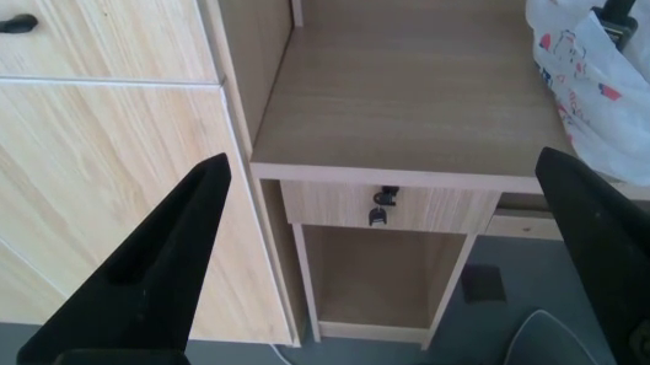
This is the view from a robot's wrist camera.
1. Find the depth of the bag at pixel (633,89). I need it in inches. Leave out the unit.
15.8
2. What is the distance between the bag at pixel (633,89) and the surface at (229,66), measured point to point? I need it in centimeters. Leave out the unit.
41.9
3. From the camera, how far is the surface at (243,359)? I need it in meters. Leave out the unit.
1.005
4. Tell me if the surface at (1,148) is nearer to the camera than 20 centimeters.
no
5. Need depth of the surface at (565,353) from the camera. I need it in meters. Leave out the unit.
0.988
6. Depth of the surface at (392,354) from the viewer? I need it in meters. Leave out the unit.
1.001
